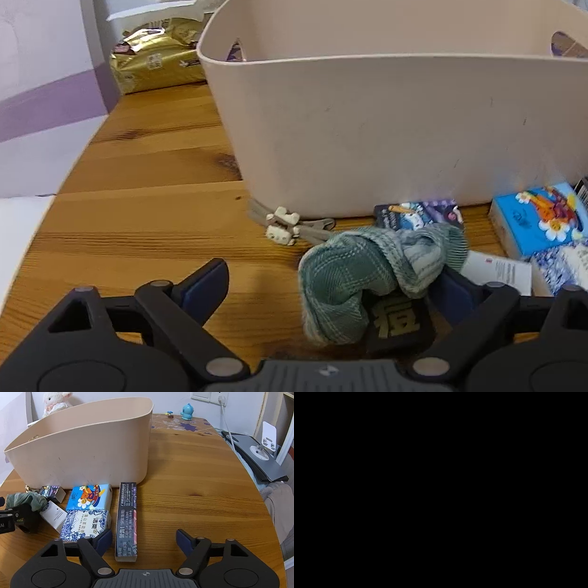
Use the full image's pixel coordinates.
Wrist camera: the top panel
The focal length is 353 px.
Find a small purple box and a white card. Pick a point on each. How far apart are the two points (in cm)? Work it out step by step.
Small purple box: pixel (417, 213), depth ~ 20.2 cm
White card: pixel (497, 271), depth ~ 17.6 cm
Gap across the image ~ 5.2 cm
Depth gap = 20.2 - 17.6 = 2.6 cm
Straight-line distance = sqrt(gap across the image**2 + depth gap**2) = sqrt(5.2**2 + 2.6**2) = 5.8 cm
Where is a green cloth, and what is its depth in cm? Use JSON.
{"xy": [375, 272], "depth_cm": 13.5}
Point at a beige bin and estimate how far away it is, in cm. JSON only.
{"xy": [417, 117], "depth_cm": 16.1}
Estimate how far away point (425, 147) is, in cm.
17.6
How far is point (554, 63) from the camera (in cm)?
13.8
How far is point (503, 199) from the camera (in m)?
0.206
